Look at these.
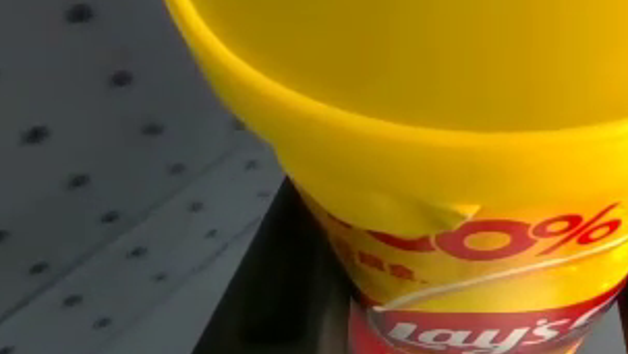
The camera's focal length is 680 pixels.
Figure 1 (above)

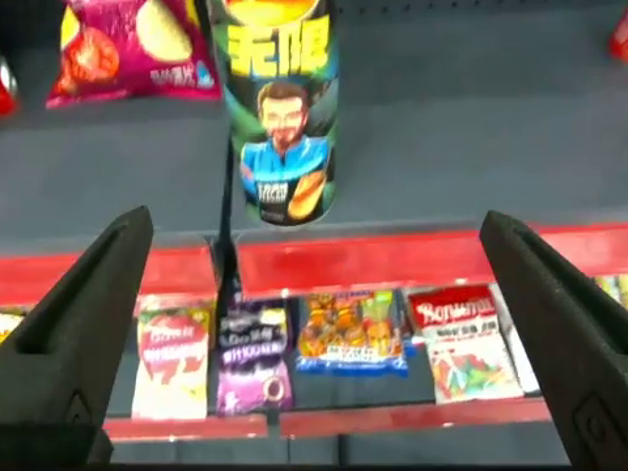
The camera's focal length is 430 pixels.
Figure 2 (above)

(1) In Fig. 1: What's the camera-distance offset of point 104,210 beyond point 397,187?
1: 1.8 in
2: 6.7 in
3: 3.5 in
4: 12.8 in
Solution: 2
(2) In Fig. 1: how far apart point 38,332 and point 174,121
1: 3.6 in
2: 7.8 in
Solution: 1
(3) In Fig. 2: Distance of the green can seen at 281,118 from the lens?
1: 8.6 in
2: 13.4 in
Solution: 1
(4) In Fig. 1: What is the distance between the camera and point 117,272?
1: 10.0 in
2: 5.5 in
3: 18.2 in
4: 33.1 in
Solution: 1
